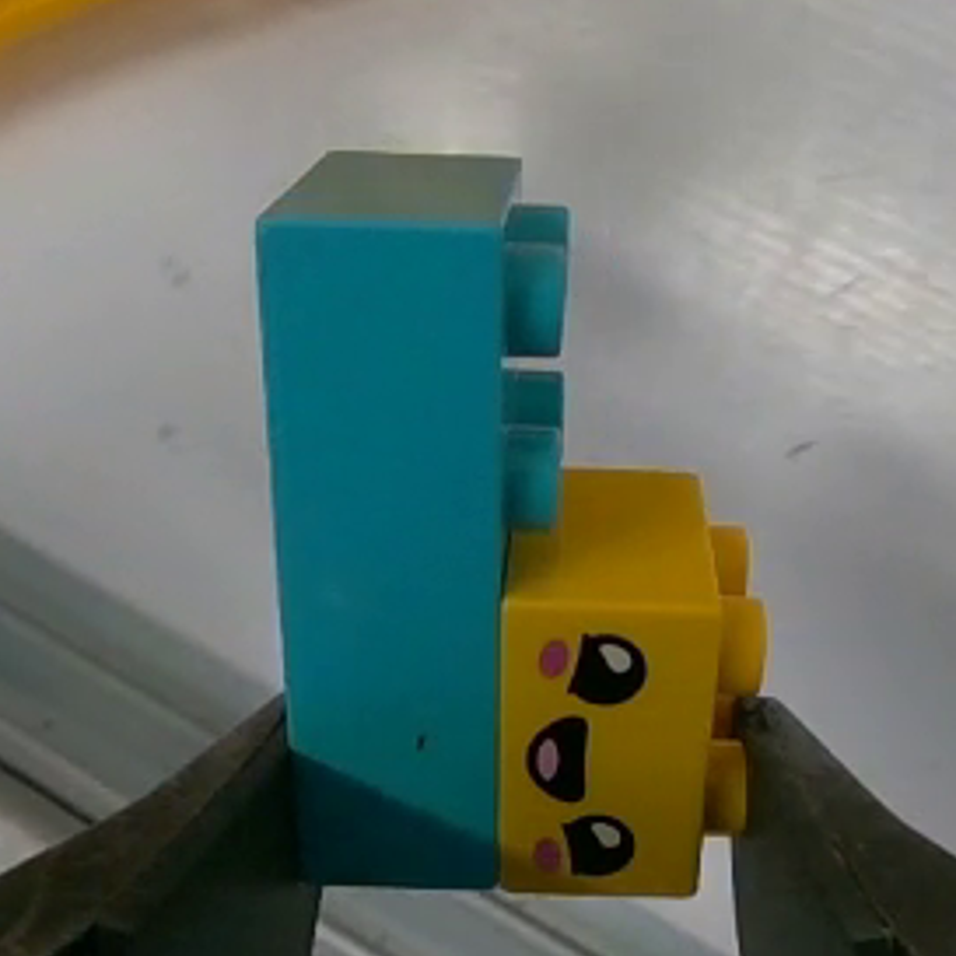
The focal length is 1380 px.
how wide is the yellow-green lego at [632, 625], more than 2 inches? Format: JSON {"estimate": false}
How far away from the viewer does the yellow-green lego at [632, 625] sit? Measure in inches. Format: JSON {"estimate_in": 4.8}
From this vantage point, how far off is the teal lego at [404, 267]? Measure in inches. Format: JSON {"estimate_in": 4.2}
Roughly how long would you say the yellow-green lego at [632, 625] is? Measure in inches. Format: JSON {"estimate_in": 1.7}
